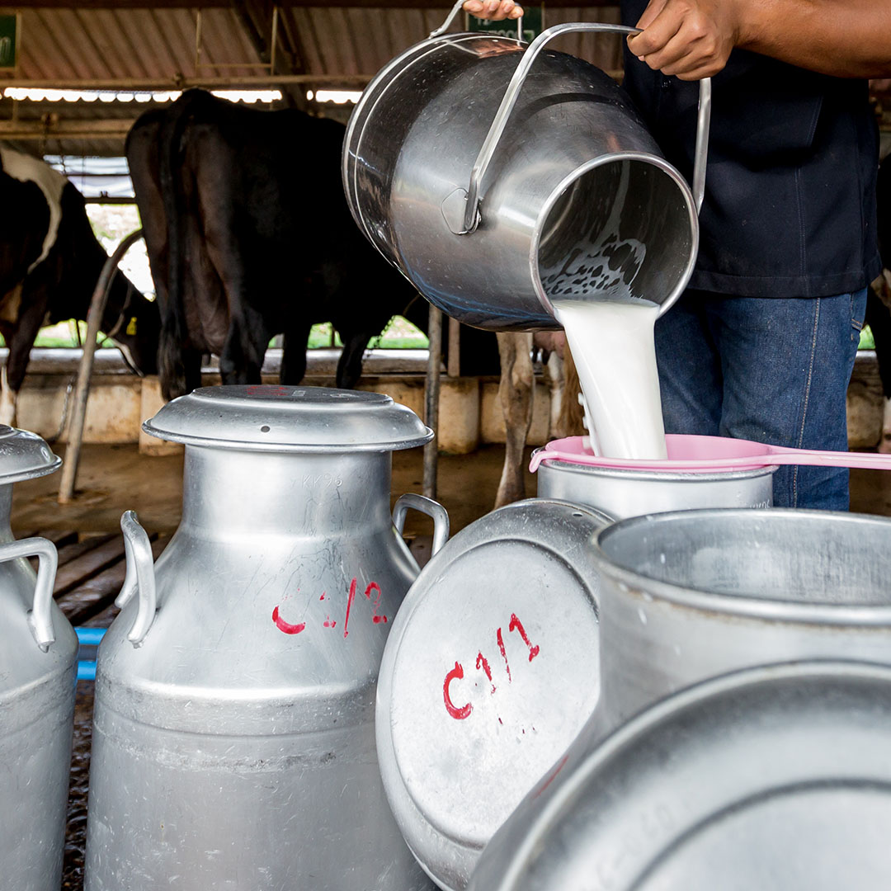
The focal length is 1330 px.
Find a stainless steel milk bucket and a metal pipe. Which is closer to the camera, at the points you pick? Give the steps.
Stainless steel milk bucket: pixel (516, 180), depth ~ 120.0 cm
Metal pipe: pixel (88, 370), depth ~ 329.9 cm
Depths: 120.0 < 329.9
Answer: stainless steel milk bucket
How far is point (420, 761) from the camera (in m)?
1.087
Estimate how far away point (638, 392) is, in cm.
126.0
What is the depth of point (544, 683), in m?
1.040
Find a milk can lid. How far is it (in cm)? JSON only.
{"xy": [289, 419], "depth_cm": 117.9}
